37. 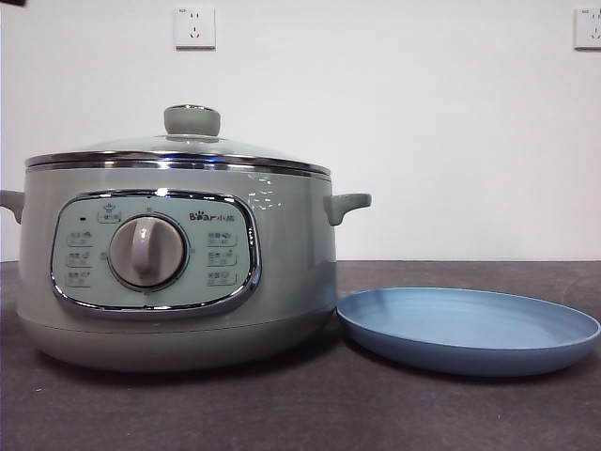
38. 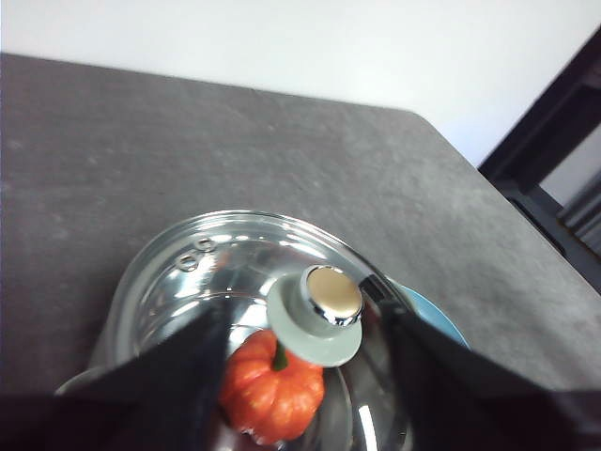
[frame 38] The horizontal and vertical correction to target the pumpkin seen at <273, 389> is 2.4 cm left and 14.1 cm down.
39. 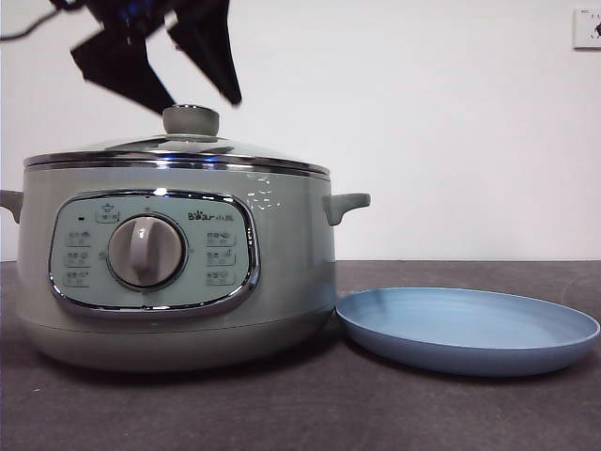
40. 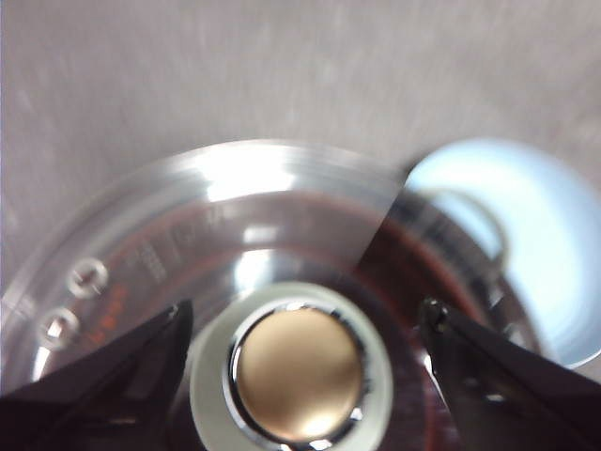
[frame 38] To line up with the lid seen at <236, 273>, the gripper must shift left.
